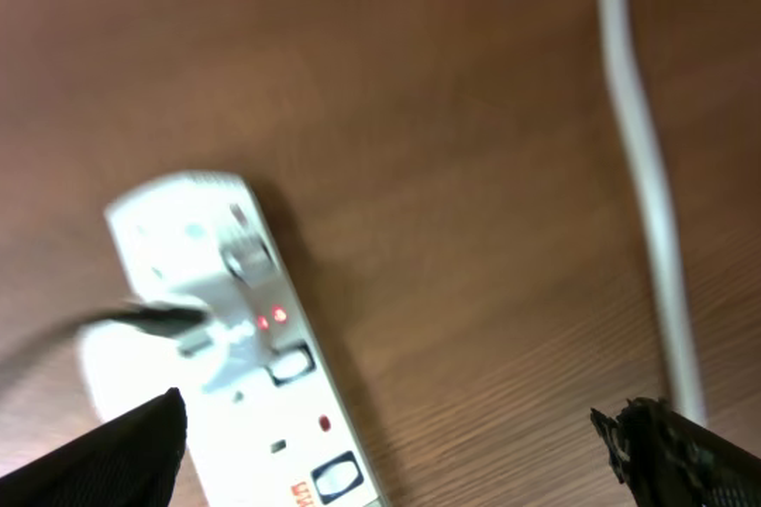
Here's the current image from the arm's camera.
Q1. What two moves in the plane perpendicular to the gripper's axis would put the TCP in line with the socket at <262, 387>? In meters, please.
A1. It's 0.065 meters left and 0.070 meters down in the gripper's frame.

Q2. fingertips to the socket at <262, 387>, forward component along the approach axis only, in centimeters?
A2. Looks like 9.0 centimeters.

